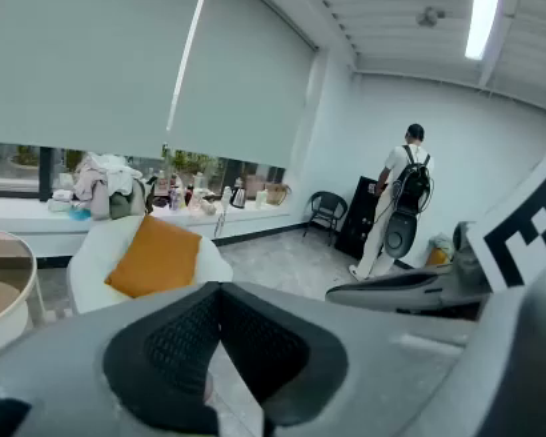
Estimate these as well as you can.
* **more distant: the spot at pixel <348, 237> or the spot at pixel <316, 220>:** The spot at pixel <316, 220>.
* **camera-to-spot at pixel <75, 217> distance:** 0.9m.
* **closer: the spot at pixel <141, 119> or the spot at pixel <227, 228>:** The spot at pixel <141, 119>.
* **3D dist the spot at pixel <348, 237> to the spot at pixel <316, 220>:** 0.7m.
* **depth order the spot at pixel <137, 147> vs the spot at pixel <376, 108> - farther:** The spot at pixel <376, 108>.
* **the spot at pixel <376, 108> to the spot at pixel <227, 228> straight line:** 3.0m.
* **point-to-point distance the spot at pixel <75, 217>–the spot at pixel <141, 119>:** 0.8m.
